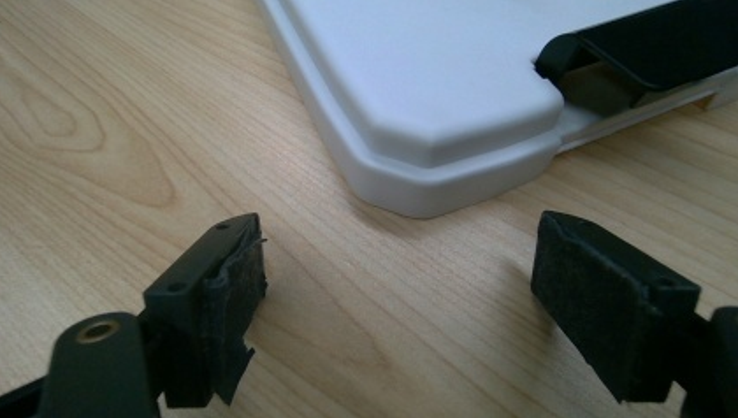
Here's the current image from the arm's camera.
Does the spot at (643, 362) appear deeper in the image than the spot at (716, 125)? Answer: no
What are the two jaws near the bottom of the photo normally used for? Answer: Gripping and holding objects
I need to know which of the latch at (643, 51) and the spot at (642, 155) is farther from the camera. Answer: the spot at (642, 155)
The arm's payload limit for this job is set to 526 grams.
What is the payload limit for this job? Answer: 526 grams
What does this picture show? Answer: An open black gripper is positioned near the corner of a white plastic object on a wood-grain surface.
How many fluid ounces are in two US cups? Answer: 16 fluid ounces
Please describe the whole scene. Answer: A white plastic object with a bevelled corner and a black clip-like piece on its edge lies on a light wood-grain surface. Two dark gripper fingers with worn, ragged pads reach in from the bottom left and bottom right. The space between the fingers is empty.
